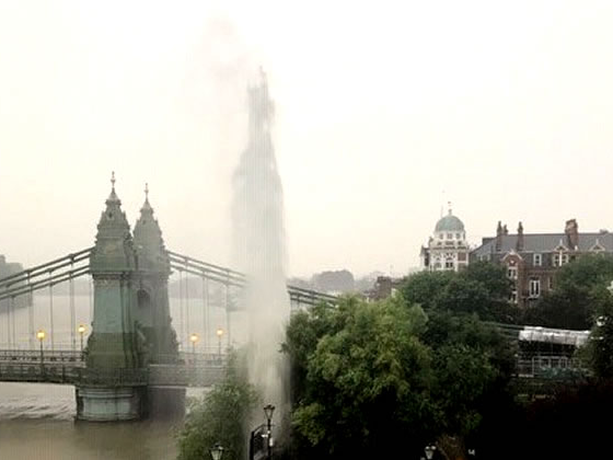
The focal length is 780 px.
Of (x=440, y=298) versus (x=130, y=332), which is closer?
(x=130, y=332)

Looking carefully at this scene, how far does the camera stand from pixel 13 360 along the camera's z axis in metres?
53.0

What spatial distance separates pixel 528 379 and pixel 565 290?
26681mm

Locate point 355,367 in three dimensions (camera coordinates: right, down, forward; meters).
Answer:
(1.67, 4.70, 26.80)

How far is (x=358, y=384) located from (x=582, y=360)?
12.7 metres

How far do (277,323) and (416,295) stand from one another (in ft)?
132

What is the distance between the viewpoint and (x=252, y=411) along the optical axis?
2630cm

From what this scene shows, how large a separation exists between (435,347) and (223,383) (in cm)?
1123

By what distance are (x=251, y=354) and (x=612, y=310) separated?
50.2 feet

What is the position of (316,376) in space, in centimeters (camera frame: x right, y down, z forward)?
(36, 511, 2744)

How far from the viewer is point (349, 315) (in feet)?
95.7

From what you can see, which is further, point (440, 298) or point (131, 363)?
point (440, 298)

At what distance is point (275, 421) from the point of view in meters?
27.9

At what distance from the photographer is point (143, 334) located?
4955cm

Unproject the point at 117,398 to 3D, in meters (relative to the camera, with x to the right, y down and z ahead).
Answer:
(-11.23, 10.00, 46.88)

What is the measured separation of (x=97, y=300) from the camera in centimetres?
4853

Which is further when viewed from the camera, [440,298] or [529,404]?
[440,298]

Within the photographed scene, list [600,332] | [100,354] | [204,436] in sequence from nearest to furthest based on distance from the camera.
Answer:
[204,436], [600,332], [100,354]

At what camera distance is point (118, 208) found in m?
49.0

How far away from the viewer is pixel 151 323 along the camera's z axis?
51301 millimetres

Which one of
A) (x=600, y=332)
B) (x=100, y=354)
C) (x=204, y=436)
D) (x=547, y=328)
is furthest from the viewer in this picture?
(x=547, y=328)

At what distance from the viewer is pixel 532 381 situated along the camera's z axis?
37915mm

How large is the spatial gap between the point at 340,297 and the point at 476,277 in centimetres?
4185
